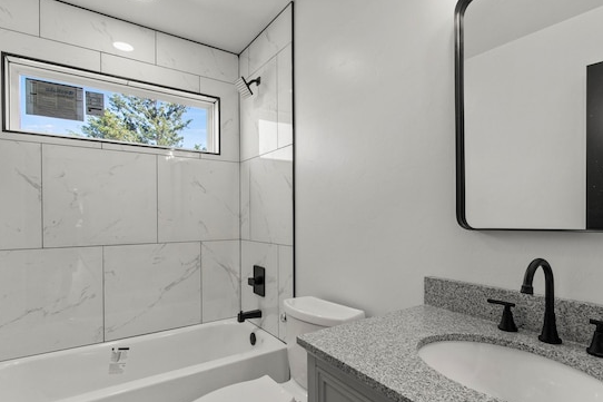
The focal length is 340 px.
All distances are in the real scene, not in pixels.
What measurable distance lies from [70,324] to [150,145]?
1.27m

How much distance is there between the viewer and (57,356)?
79.2 inches

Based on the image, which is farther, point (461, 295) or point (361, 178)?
point (361, 178)

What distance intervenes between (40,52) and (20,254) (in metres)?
1.21

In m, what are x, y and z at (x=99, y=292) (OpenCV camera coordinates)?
(-1.31, 0.60, 2.22)

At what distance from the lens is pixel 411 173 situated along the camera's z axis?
1.36m

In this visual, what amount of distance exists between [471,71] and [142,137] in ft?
7.14

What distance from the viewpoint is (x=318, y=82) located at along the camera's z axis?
6.25 feet

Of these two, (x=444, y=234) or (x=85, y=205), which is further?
(x=85, y=205)

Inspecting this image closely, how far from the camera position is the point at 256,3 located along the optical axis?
2179mm

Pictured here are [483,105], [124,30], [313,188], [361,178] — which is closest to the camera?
[483,105]

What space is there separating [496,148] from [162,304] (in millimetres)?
2292

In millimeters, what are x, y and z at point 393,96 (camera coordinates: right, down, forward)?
(392, -442, 1439)

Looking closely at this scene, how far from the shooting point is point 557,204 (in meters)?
0.93

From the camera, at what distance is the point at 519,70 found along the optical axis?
1046 millimetres

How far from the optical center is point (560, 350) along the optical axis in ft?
2.63

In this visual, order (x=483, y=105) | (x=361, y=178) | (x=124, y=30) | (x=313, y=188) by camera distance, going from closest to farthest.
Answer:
(x=483, y=105) → (x=361, y=178) → (x=313, y=188) → (x=124, y=30)

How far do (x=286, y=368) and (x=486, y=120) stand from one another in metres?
1.73

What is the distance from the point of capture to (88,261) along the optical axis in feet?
7.19

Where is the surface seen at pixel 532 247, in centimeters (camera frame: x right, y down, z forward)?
(69, 14, 98)

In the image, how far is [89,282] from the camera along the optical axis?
2.19 meters

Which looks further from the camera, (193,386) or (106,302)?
(106,302)

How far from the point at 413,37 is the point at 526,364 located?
1209 mm
